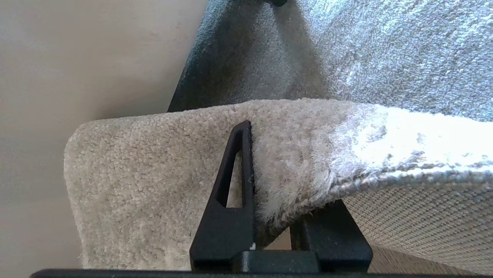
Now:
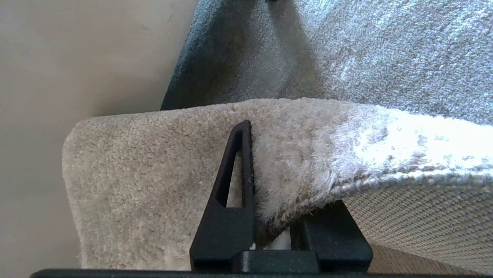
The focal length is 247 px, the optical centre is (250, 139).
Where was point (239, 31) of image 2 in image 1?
[244, 35]
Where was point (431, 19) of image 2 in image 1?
[438, 25]
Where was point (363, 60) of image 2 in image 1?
[369, 65]
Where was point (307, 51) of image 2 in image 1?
[312, 55]
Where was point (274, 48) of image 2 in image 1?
[279, 53]
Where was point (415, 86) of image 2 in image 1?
[421, 91]
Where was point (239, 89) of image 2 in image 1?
[244, 93]
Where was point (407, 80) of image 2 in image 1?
[413, 85]
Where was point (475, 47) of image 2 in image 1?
[482, 52]
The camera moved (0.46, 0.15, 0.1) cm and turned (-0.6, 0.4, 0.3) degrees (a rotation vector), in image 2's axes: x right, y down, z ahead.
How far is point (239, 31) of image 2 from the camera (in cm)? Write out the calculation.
Match in image 1: (244, 35)
Lens distortion: small
Without the rotation = (244, 35) rotated by (0.6, -0.4, -0.3) degrees = (242, 32)
Parallax in x = 242 - 239 = 3 px, too small to triangulate
Depth by eye ≈ 41.4 cm
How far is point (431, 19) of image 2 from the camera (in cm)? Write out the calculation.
Match in image 1: (438, 25)
Lens distortion: small
Without the rotation = (438, 25) rotated by (0.6, -0.4, -0.3) degrees = (436, 21)
Parallax in x = 436 - 431 = 5 px, too small to triangulate
Depth by eye ≈ 25.0 cm
